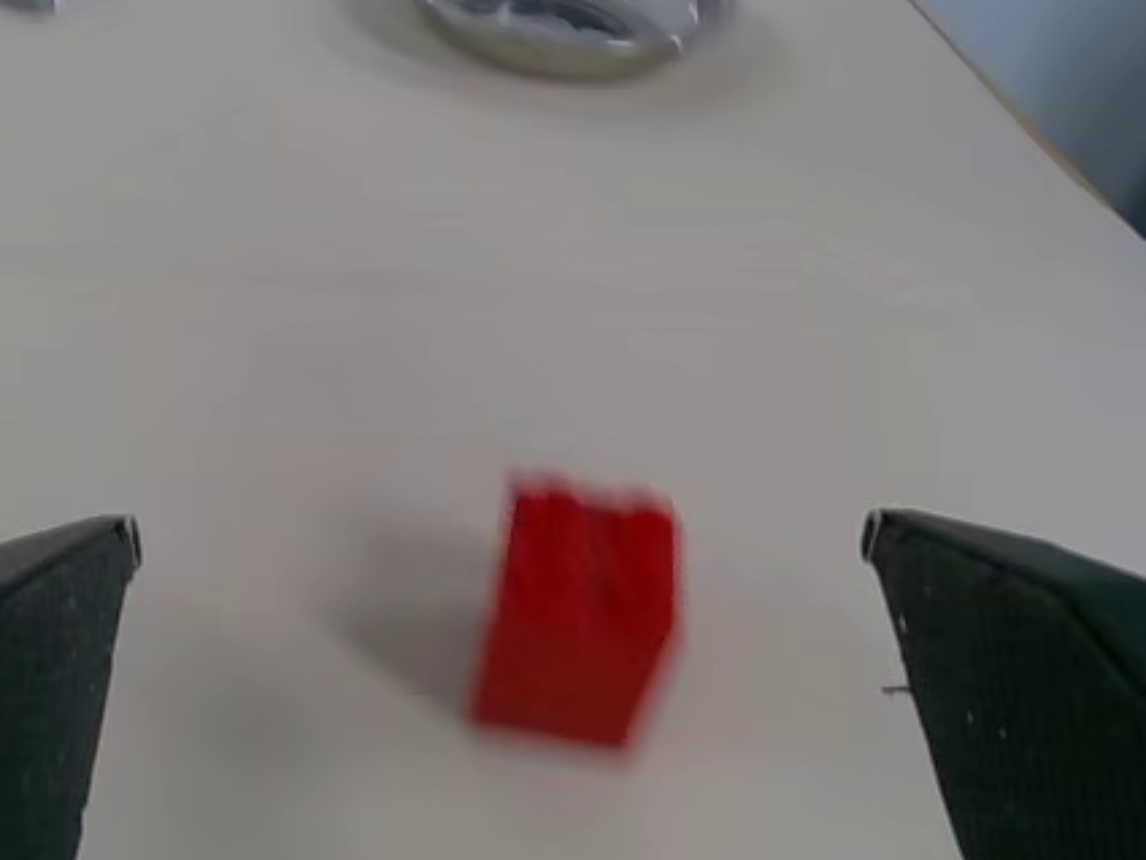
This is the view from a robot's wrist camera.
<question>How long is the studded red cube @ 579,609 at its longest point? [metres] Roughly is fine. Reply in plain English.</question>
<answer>Along its longest axis, the studded red cube @ 579,609 measures 0.05 metres.</answer>
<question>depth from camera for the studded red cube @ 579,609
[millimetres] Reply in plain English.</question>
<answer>Relative to the camera, the studded red cube @ 579,609 sits at a depth of 182 millimetres.</answer>
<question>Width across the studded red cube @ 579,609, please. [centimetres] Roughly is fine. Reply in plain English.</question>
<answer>The real width of the studded red cube @ 579,609 is roughly 3 centimetres.</answer>
